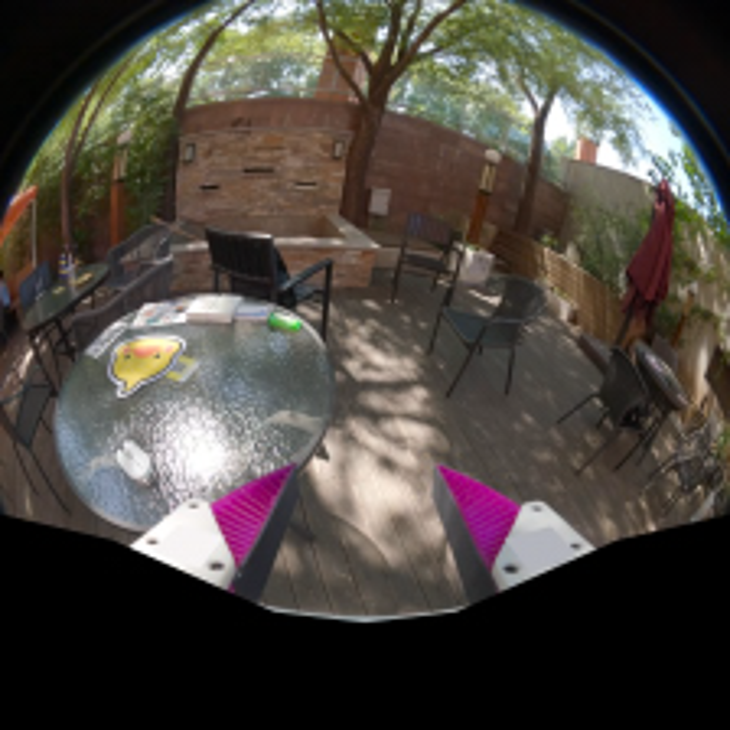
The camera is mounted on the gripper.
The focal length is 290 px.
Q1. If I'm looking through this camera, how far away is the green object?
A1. It's 76.9 centimeters away.

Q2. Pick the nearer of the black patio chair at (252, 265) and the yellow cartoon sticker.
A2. The yellow cartoon sticker is closest.

